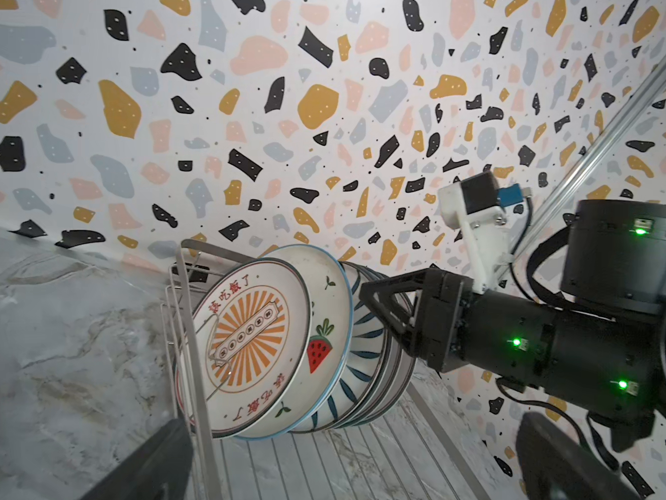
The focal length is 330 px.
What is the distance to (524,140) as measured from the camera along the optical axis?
0.690 meters

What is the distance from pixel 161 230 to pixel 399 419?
495 millimetres

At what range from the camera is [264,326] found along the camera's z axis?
0.370 metres

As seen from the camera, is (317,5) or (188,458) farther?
(317,5)

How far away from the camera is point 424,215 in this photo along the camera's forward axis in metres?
0.698

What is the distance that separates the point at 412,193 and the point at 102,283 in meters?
0.521

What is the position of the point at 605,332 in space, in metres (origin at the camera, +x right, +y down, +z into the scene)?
(0.169, 0.048, 0.196)

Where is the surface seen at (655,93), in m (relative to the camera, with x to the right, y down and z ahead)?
(0.738, -0.333, 0.712)

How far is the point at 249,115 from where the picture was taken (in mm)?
482

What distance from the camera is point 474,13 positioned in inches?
20.32

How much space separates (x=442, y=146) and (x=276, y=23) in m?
0.352

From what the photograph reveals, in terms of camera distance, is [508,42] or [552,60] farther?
[552,60]

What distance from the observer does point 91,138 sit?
433mm

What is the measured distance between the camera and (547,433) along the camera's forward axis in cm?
7.9

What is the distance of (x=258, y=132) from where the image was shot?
0.498 m

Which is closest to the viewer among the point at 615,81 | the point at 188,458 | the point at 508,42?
the point at 188,458

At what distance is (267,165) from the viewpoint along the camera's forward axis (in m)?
0.529

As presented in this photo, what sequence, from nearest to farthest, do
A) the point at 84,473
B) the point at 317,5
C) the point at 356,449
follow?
the point at 84,473 < the point at 317,5 < the point at 356,449

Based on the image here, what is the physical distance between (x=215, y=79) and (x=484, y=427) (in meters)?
0.869

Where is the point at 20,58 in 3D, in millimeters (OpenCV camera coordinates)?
(-329, -190, 375)

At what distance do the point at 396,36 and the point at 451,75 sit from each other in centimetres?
12.5

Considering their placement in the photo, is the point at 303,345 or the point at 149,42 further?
the point at 149,42

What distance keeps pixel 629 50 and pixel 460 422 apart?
32.65 inches
